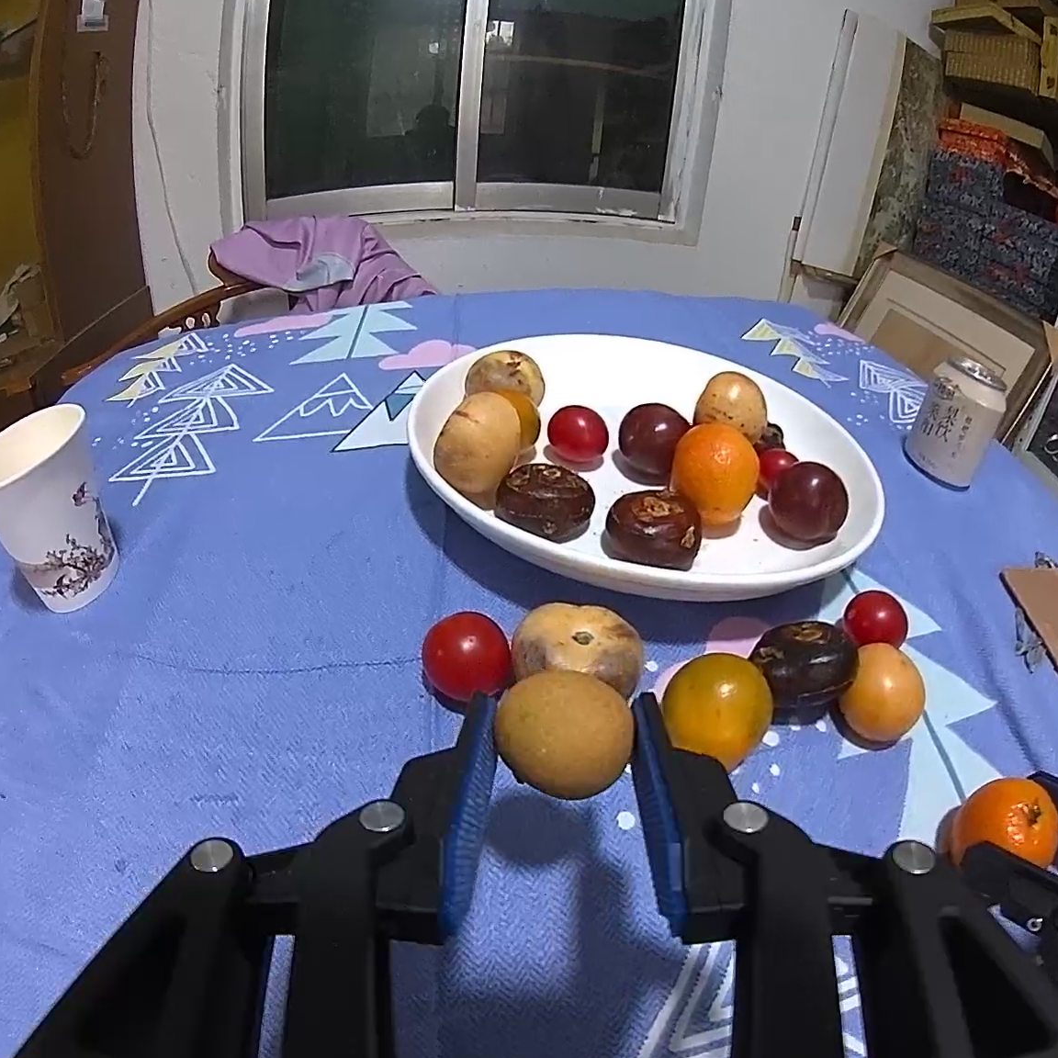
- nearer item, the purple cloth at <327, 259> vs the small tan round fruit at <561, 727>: the small tan round fruit
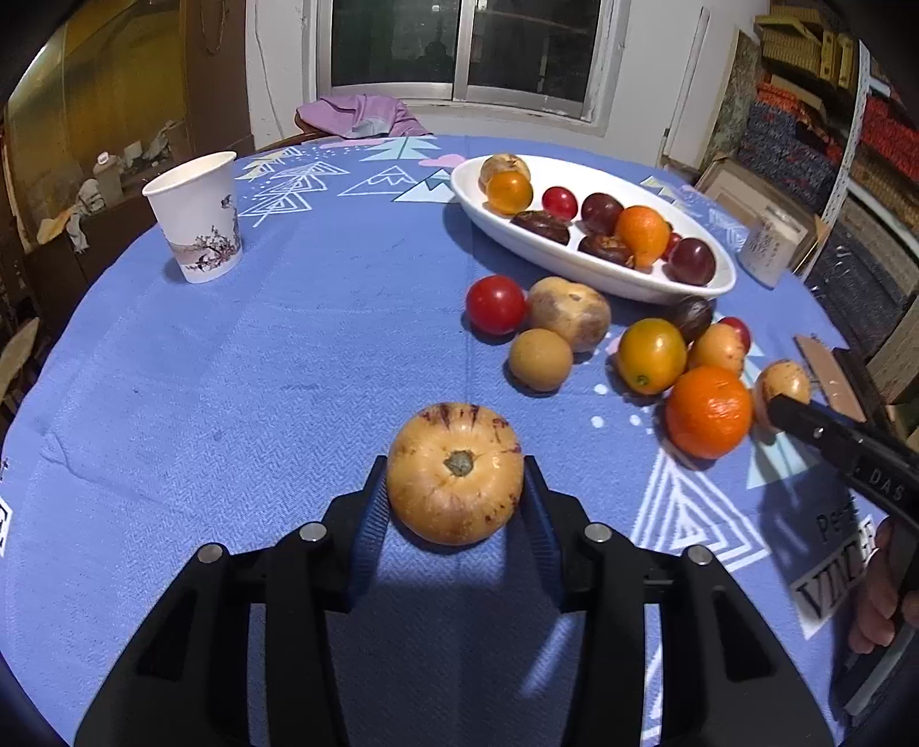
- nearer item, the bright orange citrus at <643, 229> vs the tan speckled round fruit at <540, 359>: the tan speckled round fruit
